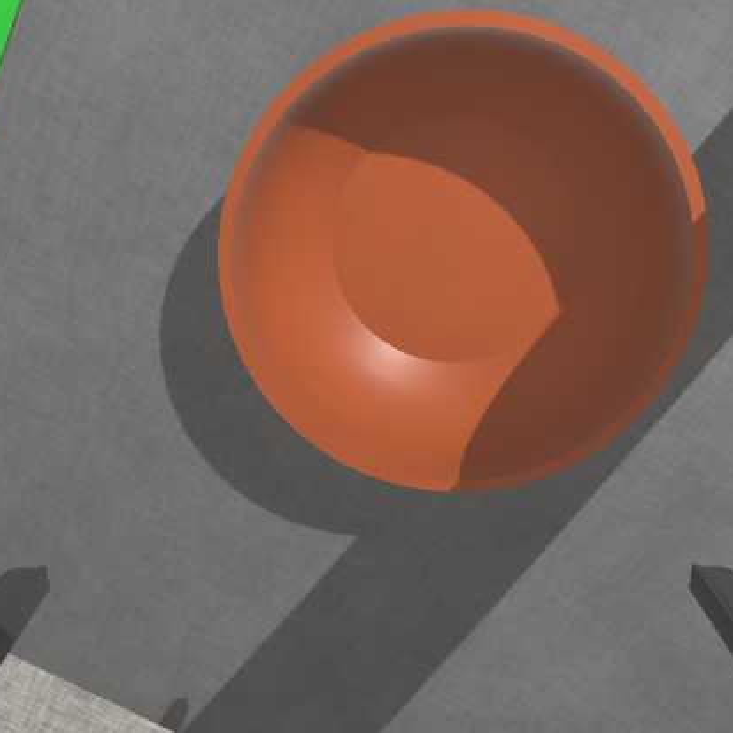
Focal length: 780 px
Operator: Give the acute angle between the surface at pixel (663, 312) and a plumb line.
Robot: 10°.
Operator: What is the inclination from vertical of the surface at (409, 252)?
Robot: 90°.
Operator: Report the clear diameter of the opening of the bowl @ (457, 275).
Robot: 150 millimeters.
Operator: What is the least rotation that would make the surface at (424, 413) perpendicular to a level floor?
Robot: 37°.
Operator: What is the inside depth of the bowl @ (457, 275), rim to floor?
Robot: 52 millimeters.
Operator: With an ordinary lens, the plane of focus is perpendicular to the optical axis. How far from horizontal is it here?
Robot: 20°.
